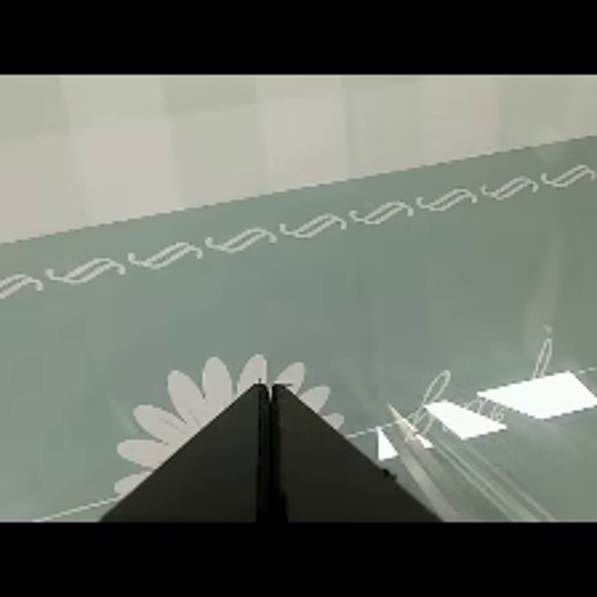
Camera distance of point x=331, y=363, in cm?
About 32.7 centimetres.
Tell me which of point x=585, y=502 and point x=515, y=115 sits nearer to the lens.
Point x=515, y=115.
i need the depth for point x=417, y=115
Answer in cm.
About 30.2 centimetres.
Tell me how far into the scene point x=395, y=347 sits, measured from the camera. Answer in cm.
About 33.5 centimetres.
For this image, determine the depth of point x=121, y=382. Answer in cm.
About 29.8 centimetres.
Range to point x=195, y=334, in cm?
About 30.2 centimetres.
